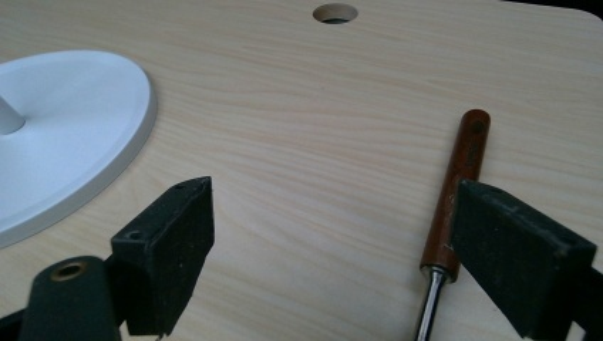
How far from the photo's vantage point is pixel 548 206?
176mm

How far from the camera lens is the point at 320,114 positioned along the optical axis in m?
0.235

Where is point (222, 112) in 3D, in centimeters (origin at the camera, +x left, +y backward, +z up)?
(6.1, -24.3, 4.6)

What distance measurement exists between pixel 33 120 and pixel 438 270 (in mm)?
299

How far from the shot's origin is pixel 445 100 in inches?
9.28

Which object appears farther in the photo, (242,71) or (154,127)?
(242,71)

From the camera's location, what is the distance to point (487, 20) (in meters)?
0.301

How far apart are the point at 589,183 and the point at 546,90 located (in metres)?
0.088

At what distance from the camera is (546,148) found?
0.660 ft

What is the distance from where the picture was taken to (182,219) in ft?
0.246

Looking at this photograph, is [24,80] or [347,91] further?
[24,80]

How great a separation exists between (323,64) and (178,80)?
0.130m

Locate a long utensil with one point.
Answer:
(451, 192)

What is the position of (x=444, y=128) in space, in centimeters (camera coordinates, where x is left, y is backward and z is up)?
(-10.2, -21.7, 3.0)

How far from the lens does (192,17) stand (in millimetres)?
345

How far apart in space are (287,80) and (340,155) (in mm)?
95

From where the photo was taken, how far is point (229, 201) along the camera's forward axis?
0.630 feet

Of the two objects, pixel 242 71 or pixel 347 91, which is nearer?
pixel 347 91
